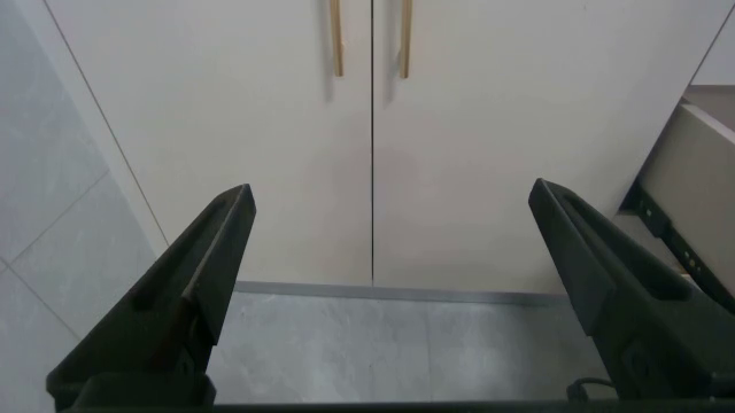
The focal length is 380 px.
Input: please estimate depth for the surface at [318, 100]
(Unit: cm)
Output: 52.5 cm
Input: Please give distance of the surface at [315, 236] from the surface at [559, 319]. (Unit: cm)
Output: 60.6 cm
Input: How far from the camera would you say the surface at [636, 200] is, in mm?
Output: 595 mm
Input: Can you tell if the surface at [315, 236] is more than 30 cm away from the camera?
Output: yes
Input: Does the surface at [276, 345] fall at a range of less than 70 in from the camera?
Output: yes
